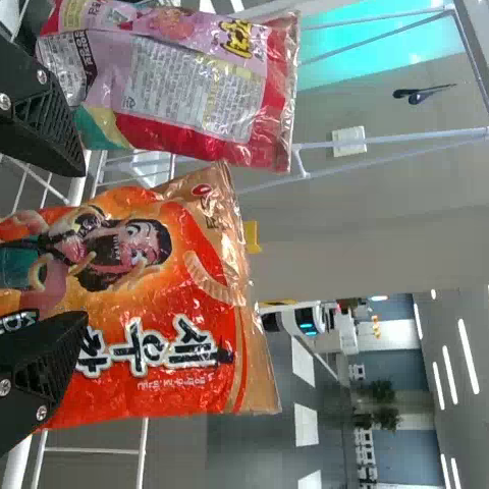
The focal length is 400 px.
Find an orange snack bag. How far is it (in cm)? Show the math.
Pixel: (151, 260)
Edge pixels: (88, 202), (90, 422)
Size in pixels = √((90 − 88)² + (422 − 202)²) = 220 px
True size ≈ 12.6 cm
Depth = focal length × true size ÷ size in pixels = 400 × 12.6 ÷ 220 = 22.9 cm
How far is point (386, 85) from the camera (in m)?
1.536
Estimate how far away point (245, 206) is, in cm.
155.1
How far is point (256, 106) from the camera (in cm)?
30.1
